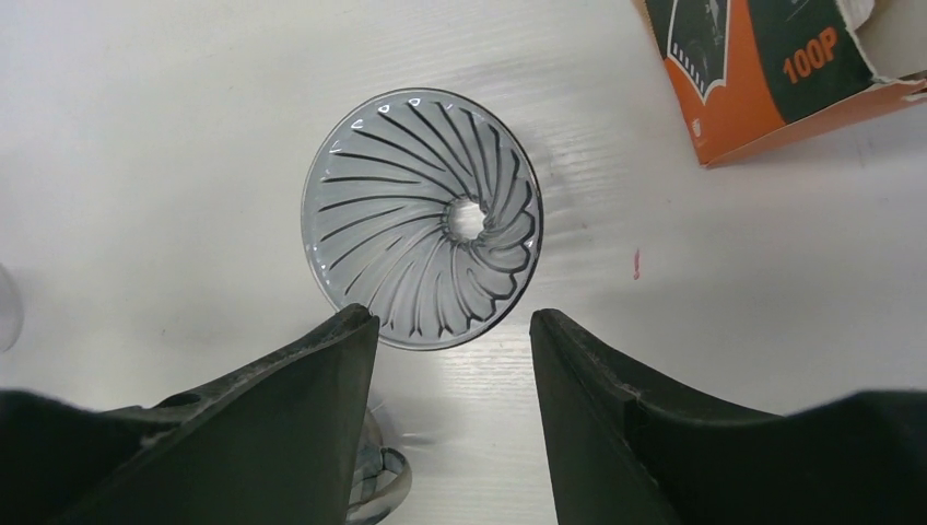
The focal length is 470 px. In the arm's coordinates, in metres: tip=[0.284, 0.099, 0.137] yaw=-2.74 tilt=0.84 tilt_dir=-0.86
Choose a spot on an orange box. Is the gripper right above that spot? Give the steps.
Orange box: at (783, 71)
Going straight down, the gripper lands at: (493, 294)
Gap right in the image ~ 0.094 m
Gap up in the image ~ 0.074 m
Image right, in the arm's axes = (cos(yaw), sin(yaw)) = (cos(-2.74), sin(-2.74)) = (-0.920, -0.391)
Image up, in the arm's axes = (-sin(yaw), cos(yaw)) = (0.391, -0.920)
Move = gap right * image right + gap up * image up = 0.094 * (-0.920, -0.391) + 0.074 * (0.391, -0.920) = (-0.058, -0.105) m
Target = tip + move = (0.284, 0.099) + (-0.058, -0.105) = (0.226, -0.006) m
Length of the move = sqrt((-0.058)**2 + (-0.105)**2) = 0.120 m
Lined up (within 0.02 m)? 0.120 >= 0.02, so no
